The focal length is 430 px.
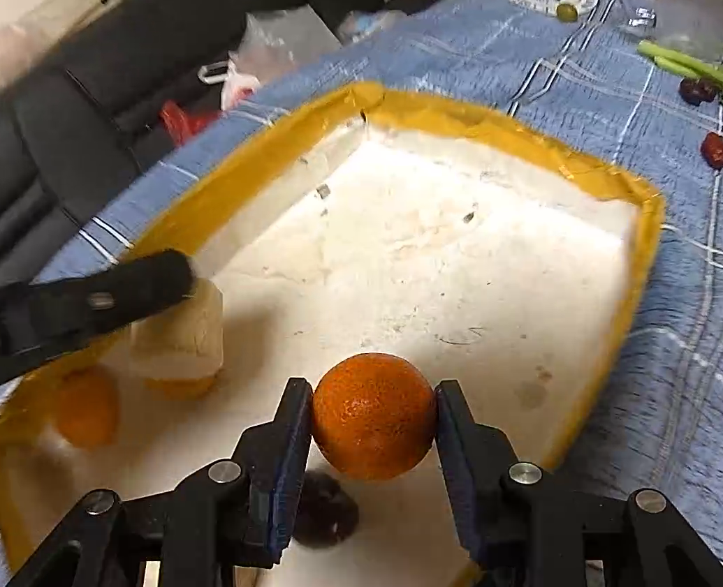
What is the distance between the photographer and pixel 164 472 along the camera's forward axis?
16.1 centimetres

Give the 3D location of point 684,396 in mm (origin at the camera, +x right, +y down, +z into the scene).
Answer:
(118, 39, 121)

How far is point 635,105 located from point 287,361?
0.292 metres

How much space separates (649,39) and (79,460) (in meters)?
0.554

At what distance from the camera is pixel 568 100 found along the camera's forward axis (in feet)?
0.840

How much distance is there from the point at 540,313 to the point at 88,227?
30.9 centimetres

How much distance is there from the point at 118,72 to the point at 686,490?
106.3cm

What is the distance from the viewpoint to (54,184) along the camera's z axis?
707 millimetres

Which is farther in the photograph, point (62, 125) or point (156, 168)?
point (62, 125)

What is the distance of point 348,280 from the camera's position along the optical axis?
0.203 meters

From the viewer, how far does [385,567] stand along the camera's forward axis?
4.93 inches

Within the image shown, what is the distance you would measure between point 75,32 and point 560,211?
43.81 inches

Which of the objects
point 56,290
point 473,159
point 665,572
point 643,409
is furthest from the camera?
point 473,159

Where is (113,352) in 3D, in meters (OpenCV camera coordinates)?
(-0.128, 0.031, 0.194)

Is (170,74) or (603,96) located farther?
(170,74)

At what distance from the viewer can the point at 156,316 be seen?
0.145m

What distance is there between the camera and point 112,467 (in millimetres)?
167

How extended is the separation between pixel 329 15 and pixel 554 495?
4.011ft

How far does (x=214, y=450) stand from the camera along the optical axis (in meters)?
0.164

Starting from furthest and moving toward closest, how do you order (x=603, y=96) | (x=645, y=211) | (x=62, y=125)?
(x=62, y=125)
(x=603, y=96)
(x=645, y=211)

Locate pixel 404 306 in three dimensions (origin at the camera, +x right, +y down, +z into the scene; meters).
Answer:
(0.019, 0.006, 0.188)

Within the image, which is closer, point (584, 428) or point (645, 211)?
point (584, 428)

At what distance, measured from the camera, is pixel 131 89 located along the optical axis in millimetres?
765
